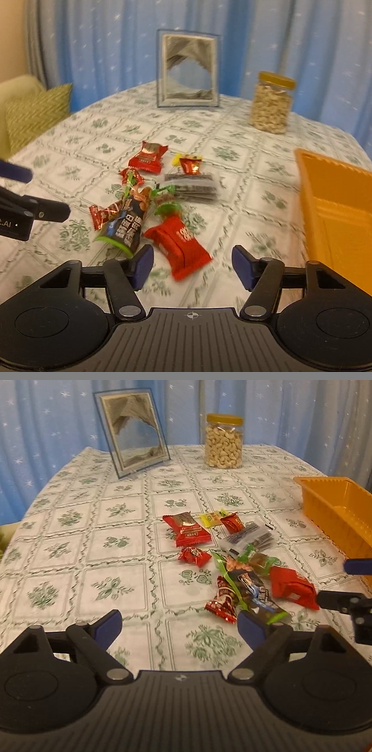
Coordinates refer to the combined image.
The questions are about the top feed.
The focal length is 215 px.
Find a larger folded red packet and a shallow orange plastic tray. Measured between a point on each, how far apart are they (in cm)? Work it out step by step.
Larger folded red packet: at (179, 243), depth ≈ 19.8 cm
Shallow orange plastic tray: at (365, 229), depth ≈ 25.6 cm
Offset across the image ≈ 28.6 cm
Depth offset = 25.6 − 19.8 = 5.8 cm
Straight-line distance = √(offset across the image² + depth offset²) = √(28.6² + 5.8²) = 29.2 cm
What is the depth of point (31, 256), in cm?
18.8
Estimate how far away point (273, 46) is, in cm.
55.1
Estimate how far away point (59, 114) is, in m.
0.805
